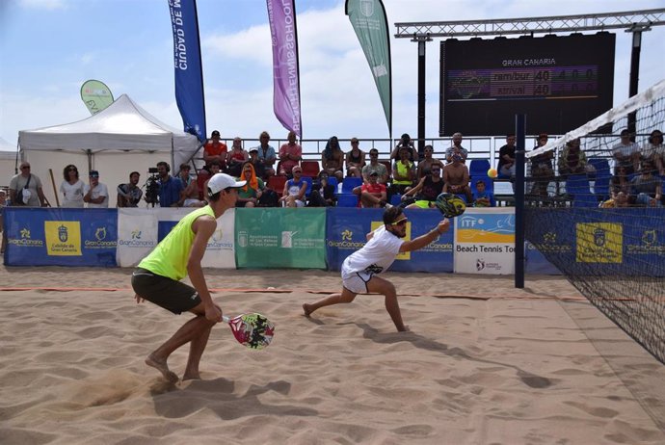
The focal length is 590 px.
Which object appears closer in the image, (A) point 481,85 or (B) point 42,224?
(B) point 42,224

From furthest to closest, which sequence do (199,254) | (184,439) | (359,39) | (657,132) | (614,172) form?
(359,39)
(614,172)
(657,132)
(199,254)
(184,439)

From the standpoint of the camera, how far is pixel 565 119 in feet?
49.3

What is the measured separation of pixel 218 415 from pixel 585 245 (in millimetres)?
6593

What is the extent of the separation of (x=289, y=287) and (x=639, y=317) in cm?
498

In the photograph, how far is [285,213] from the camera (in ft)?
35.5

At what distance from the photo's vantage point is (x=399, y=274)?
1023cm

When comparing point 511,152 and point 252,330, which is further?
point 511,152

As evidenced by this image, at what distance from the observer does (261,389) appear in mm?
4160

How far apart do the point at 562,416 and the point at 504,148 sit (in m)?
10.3

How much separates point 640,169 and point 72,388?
5979mm

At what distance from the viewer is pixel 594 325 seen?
627 cm

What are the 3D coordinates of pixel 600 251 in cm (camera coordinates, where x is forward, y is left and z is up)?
(754, -341, -37)

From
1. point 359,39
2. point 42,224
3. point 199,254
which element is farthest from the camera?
point 359,39

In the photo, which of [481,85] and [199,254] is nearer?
[199,254]

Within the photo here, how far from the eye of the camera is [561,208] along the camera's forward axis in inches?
286

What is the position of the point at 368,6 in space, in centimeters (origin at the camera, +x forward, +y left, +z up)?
(1452, -88, 529)

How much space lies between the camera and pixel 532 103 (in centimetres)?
1502

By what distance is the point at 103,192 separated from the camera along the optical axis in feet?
41.5

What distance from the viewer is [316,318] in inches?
259

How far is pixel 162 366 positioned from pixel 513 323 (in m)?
3.80

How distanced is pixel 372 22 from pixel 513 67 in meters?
3.75

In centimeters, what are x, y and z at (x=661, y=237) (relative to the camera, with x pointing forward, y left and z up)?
(915, -507, -23)
